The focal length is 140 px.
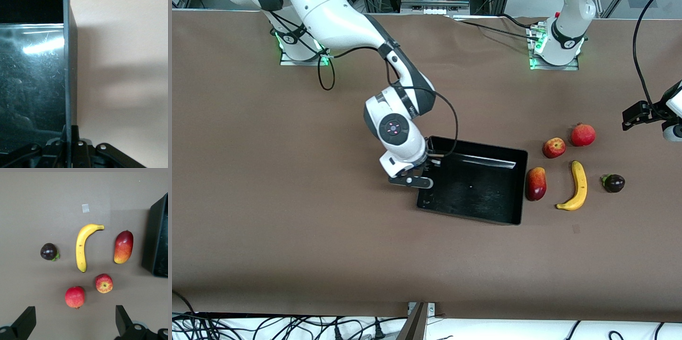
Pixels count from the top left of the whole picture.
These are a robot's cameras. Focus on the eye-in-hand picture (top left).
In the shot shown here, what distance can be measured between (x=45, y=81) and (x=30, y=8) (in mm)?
98

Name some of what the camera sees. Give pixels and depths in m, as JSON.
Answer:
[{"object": "thin wall", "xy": [67, 69], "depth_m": 0.096}]

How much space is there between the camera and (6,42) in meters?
0.19

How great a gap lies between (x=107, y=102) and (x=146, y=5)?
0.15 meters

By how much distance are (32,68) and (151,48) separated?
0.586 feet

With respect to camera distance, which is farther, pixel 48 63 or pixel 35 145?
pixel 48 63

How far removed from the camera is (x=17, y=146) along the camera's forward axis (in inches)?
8.95

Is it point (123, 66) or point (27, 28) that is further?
point (123, 66)

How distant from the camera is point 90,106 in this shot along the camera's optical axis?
237 millimetres

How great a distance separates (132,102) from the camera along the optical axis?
225 mm

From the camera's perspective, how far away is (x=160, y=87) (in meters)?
0.21

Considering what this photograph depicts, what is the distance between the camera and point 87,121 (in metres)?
0.24

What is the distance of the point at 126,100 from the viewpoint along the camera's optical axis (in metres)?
0.23

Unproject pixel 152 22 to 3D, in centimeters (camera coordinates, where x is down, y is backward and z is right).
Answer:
(-8.8, -19.4, 9.8)

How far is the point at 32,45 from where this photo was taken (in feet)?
0.62

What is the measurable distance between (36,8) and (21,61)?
0.09 metres

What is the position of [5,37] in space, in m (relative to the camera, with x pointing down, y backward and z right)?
(-0.066, -0.189, -0.112)

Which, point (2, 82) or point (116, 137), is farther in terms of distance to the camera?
point (116, 137)
